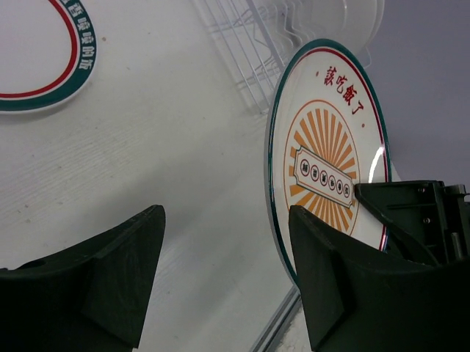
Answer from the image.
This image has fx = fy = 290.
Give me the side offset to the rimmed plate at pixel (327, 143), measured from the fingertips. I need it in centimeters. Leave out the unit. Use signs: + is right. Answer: 7.9
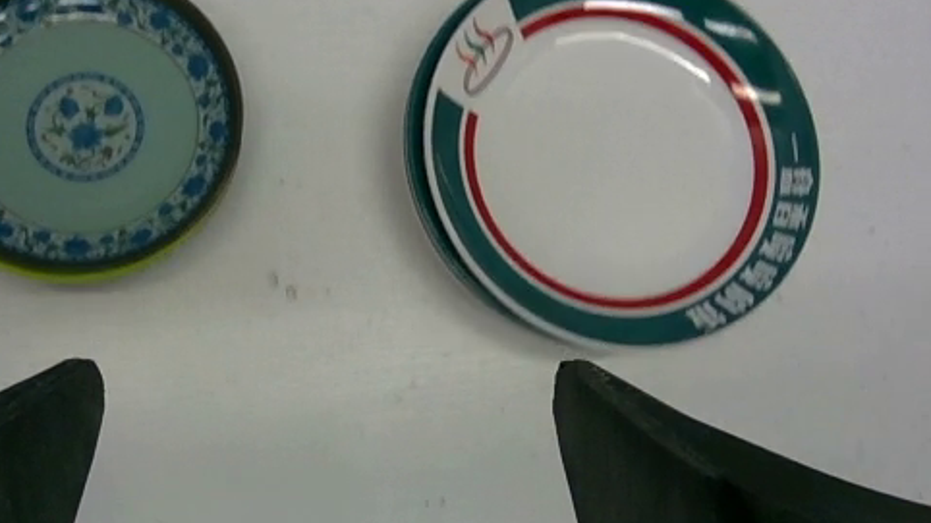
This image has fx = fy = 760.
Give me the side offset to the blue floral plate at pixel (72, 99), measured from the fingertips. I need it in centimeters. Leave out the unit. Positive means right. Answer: -12.8
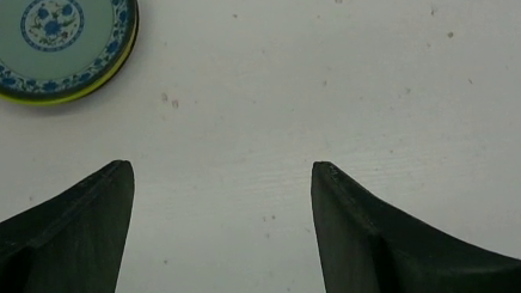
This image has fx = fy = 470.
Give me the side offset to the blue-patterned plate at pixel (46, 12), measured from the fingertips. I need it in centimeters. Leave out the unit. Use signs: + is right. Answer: -16.0
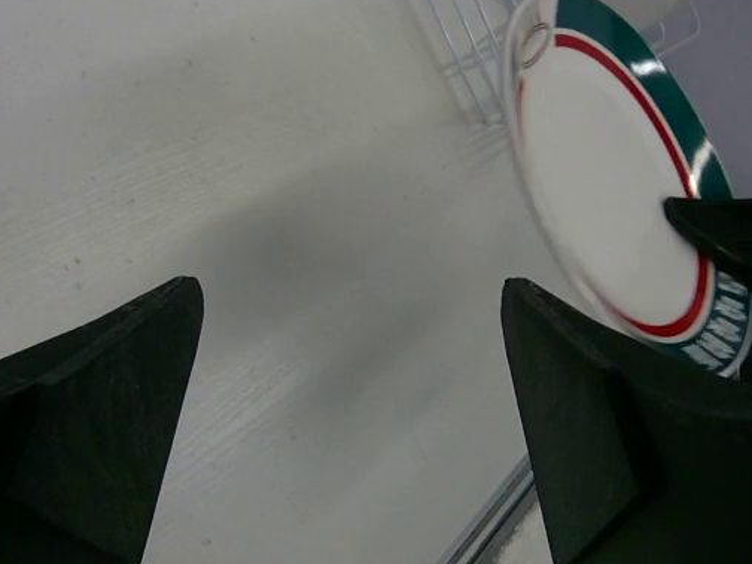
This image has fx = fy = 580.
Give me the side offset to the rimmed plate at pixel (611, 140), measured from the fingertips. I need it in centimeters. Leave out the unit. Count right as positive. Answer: 12.7
